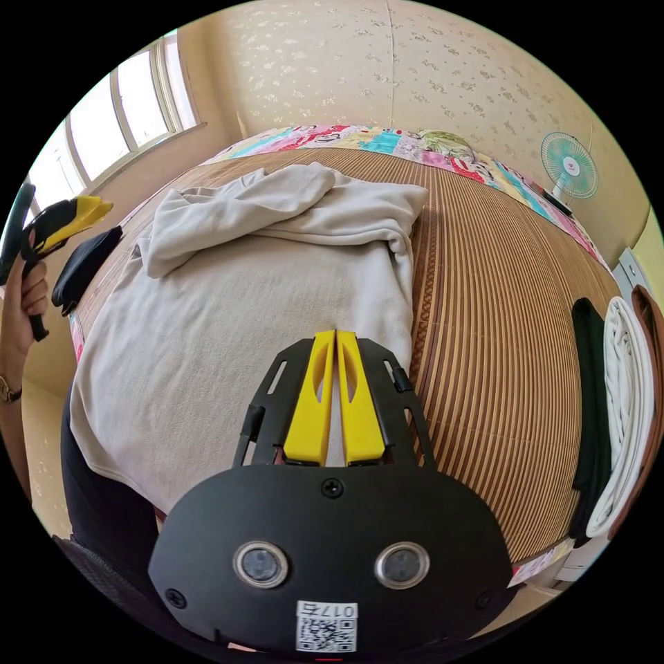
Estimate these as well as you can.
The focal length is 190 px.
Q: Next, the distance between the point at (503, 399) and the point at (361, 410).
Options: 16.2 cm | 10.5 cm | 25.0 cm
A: 16.2 cm
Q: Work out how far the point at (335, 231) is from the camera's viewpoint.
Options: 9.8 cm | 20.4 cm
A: 20.4 cm
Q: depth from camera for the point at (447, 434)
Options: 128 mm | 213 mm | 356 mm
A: 128 mm
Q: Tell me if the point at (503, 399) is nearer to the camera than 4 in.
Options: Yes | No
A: No
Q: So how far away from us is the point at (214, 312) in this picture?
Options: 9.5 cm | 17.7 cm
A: 17.7 cm
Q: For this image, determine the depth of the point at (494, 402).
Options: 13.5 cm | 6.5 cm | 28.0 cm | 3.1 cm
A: 13.5 cm
